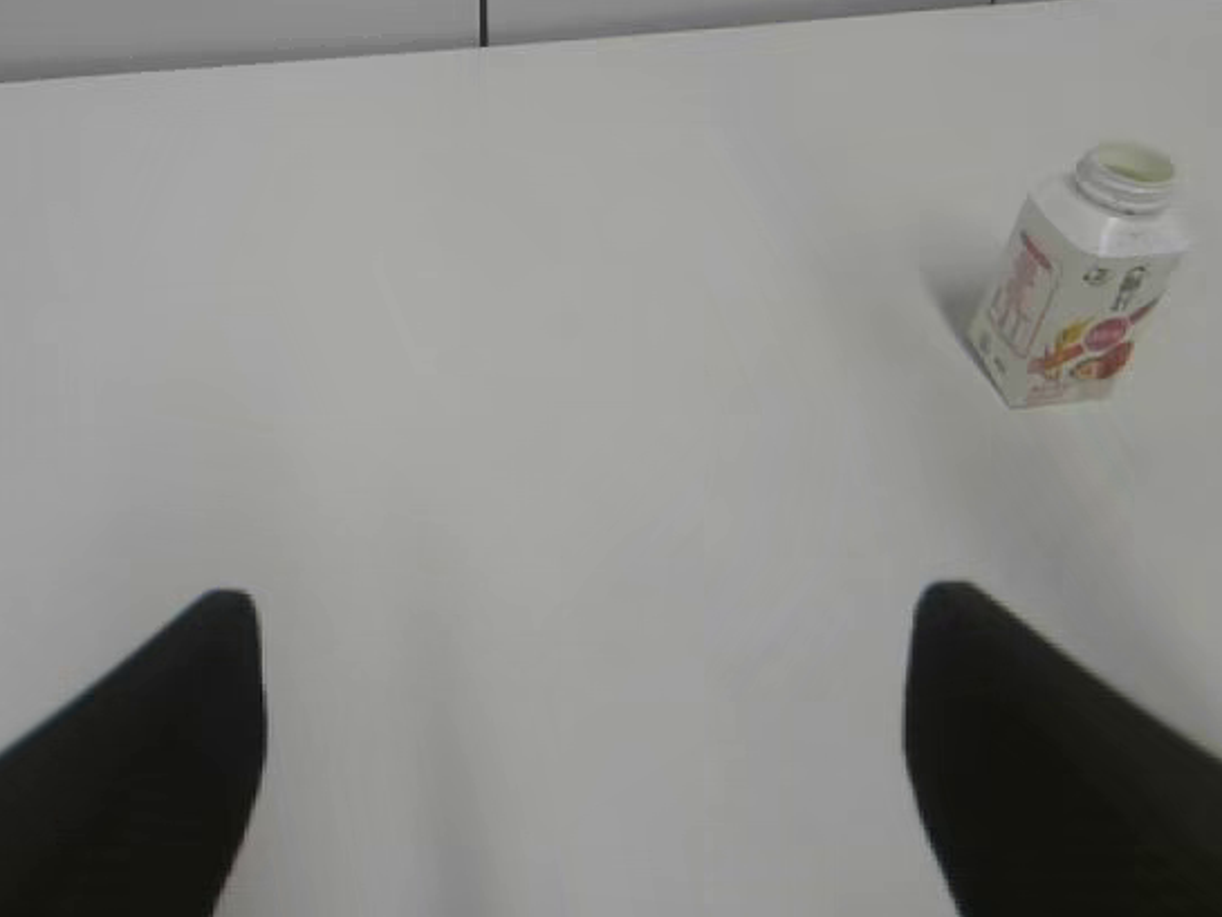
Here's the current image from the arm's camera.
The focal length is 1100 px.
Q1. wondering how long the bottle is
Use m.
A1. approximately 0.124 m

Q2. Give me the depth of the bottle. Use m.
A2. approximately 0.457 m

